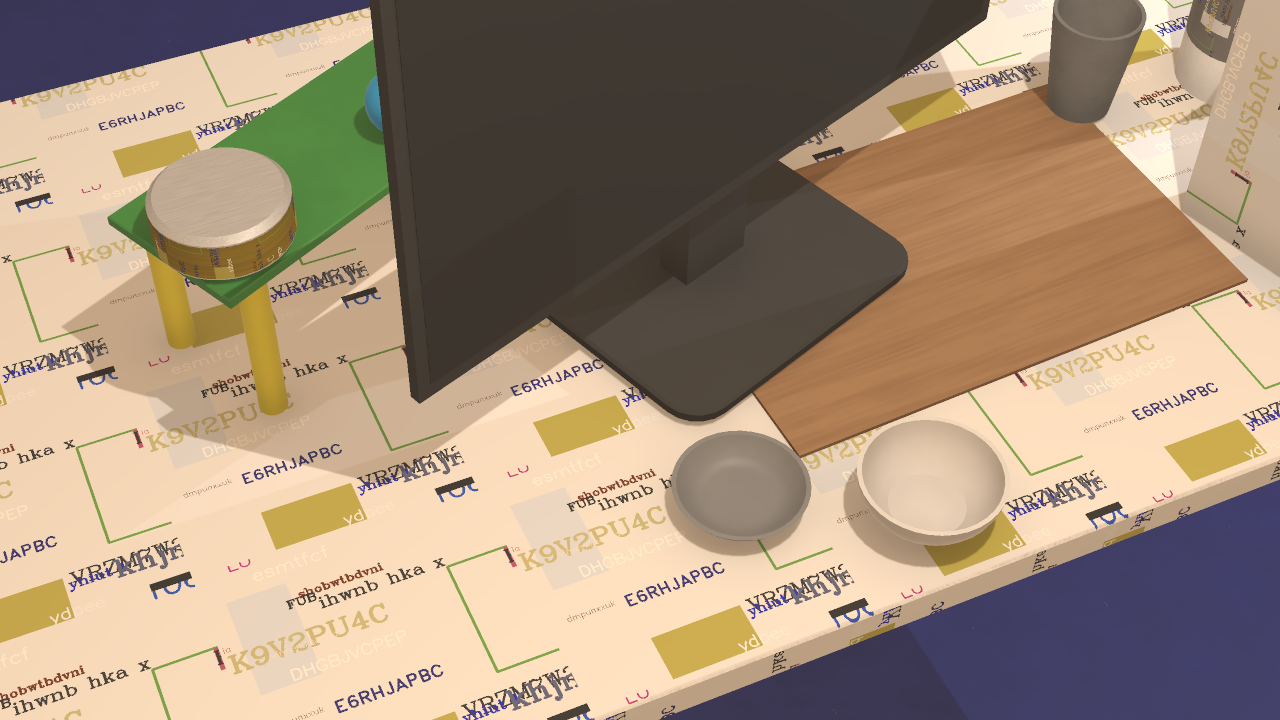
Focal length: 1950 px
[request] Could you check if the cup near (1090, 55) is closer to the camera than 60 cm? Yes or no?
[reply] no
[request] how far away is the surface at (998, 486) from the camera in this shot
In centimeters, please.
[reply] 118
[request] Distance of the can near (221, 213) relative to the surface at (998, 486), in centimeters?
[reply] 49
[request] Let me know the depth of the surface at (861, 388). In centimeters, please.
[reply] 125
